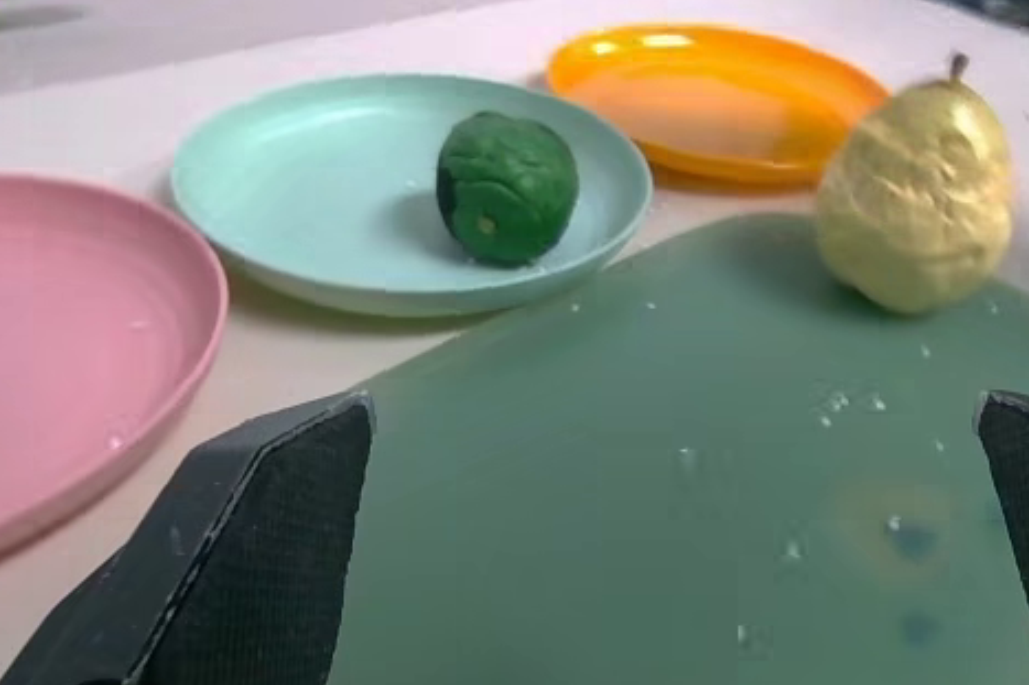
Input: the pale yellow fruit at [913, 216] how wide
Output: 7.4 centimeters
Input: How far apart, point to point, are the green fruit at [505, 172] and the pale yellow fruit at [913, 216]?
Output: 14.5 centimeters
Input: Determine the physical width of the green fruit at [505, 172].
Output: 5.3 centimeters
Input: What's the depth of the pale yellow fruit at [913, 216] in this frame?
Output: 30.3 centimeters
